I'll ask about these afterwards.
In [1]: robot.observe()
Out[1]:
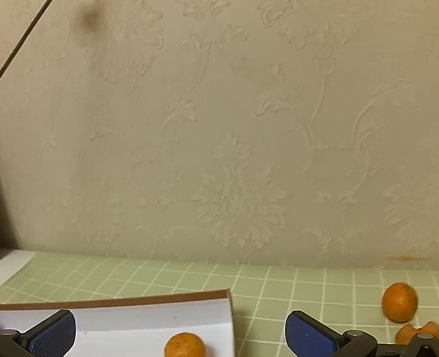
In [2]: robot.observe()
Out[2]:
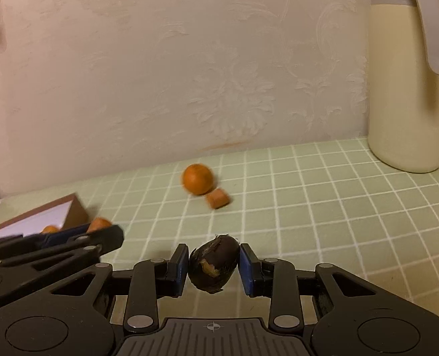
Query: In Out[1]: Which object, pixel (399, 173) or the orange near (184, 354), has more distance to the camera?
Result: Pixel (399, 173).
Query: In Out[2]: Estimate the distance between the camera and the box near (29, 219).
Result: 33.3 centimetres.
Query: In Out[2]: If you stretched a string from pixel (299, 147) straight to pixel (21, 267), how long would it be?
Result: 37.5 centimetres.
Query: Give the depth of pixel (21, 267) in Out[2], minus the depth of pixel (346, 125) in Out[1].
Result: -28.3 centimetres.
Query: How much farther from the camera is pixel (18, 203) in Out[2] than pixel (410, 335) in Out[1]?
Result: 22.9 centimetres.
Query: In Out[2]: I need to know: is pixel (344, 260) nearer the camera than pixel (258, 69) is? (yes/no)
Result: Yes.
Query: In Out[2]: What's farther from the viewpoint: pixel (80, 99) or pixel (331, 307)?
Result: Pixel (80, 99).
